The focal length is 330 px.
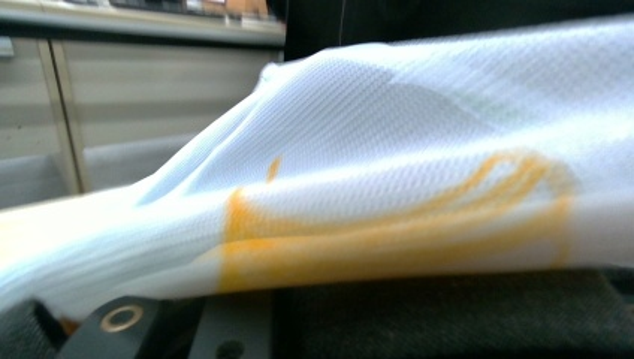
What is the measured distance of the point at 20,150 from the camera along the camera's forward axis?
3.559 ft

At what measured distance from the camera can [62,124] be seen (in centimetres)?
114.9

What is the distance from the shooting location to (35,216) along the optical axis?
0.327 m

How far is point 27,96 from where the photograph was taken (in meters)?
1.048

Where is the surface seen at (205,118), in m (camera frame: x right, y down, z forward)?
(-0.506, -0.276, 1.469)

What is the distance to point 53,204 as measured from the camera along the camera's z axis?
1.146ft

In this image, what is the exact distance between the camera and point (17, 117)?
1.046m

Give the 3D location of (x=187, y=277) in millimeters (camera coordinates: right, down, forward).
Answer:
(-31, 23, 77)

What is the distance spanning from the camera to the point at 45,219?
32.5 cm

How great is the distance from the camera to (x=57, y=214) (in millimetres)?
333

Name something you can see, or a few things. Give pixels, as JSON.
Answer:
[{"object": "cloth", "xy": [411, 150]}]
